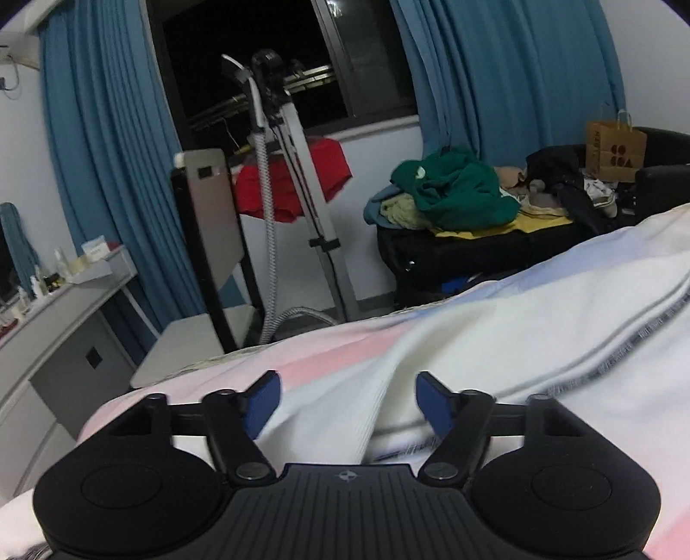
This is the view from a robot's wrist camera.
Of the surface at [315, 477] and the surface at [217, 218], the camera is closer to the surface at [315, 477].
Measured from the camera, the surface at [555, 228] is 870 millimeters away.
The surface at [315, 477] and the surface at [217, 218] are 911 millimeters apart.
